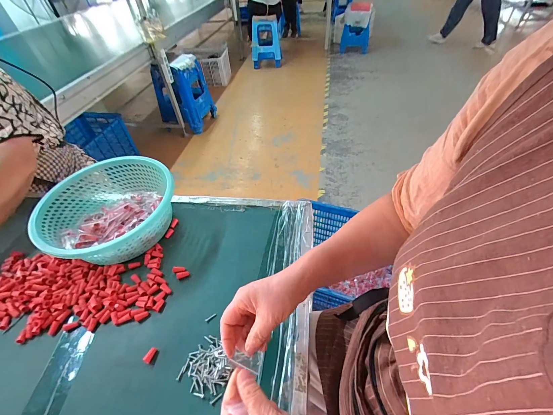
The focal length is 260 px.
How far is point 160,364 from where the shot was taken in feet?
1.39

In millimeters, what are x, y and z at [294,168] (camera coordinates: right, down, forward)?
(134, -296, 1991)

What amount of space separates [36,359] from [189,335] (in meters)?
0.27

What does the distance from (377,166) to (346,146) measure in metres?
0.33

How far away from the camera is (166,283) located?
51.6cm

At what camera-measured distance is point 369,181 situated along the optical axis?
6.085 feet

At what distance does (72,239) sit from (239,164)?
1.53 metres

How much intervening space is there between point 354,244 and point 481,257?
0.19 meters

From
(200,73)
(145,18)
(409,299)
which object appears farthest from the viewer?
(200,73)

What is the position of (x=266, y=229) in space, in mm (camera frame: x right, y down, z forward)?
(-22, 49, 593)

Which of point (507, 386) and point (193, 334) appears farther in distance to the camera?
point (193, 334)

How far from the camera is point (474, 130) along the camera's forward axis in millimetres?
219

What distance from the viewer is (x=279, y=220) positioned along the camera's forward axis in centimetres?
60.6

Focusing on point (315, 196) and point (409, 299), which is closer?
point (409, 299)

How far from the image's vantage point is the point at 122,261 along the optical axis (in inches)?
21.55

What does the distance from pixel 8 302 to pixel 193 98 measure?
2119 millimetres

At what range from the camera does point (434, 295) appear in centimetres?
19.2

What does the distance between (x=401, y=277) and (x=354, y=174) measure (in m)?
1.74

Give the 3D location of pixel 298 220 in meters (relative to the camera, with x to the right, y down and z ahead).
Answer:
(0.050, 0.030, 0.597)

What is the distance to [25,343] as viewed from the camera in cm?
46.4

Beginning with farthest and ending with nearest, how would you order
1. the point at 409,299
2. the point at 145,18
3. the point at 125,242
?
the point at 145,18, the point at 125,242, the point at 409,299

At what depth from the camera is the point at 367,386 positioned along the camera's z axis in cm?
29.9

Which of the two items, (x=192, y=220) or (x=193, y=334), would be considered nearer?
(x=193, y=334)
